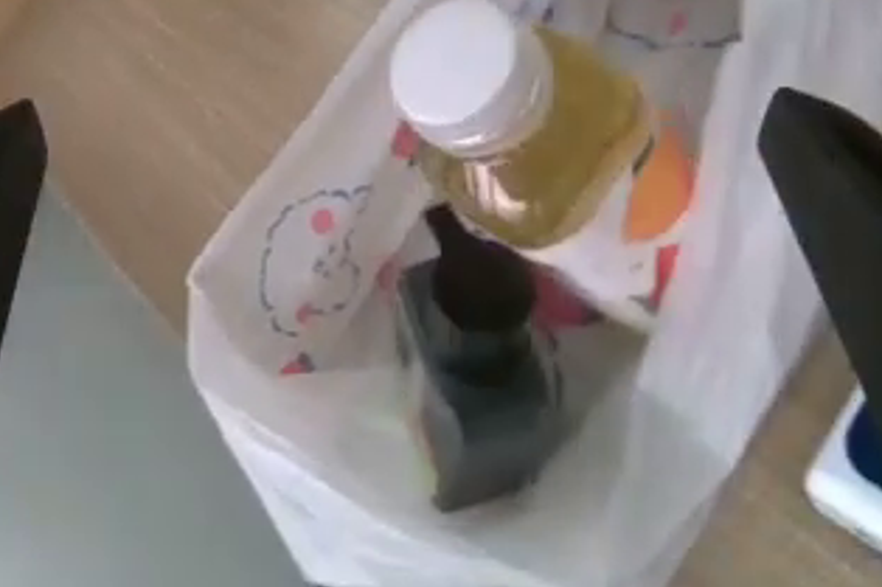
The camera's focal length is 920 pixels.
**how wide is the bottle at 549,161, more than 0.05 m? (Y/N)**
Y.

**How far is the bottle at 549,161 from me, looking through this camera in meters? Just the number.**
0.26

